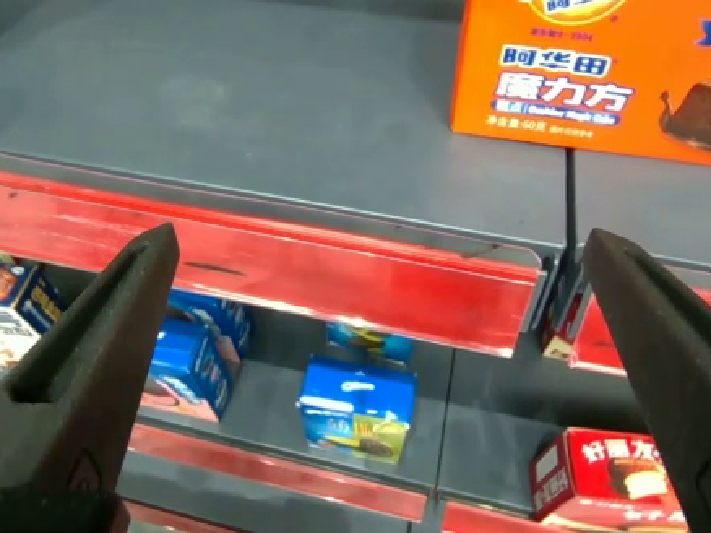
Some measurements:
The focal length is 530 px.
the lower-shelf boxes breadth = 4.2 in
